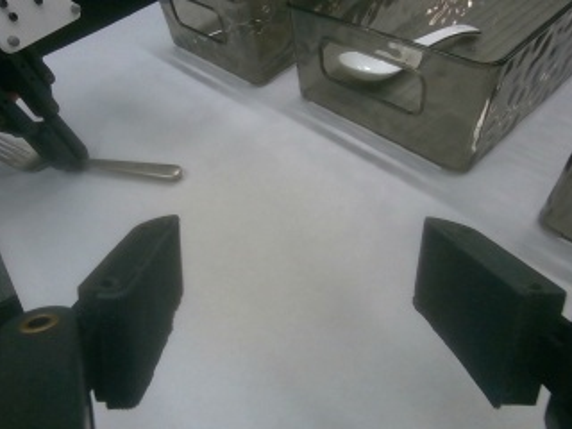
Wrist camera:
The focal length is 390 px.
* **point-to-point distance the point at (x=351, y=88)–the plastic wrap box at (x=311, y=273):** Not in view.
* **Euclidean the point at (x=45, y=102)–the handle at (x=140, y=168):** 0.083 m.
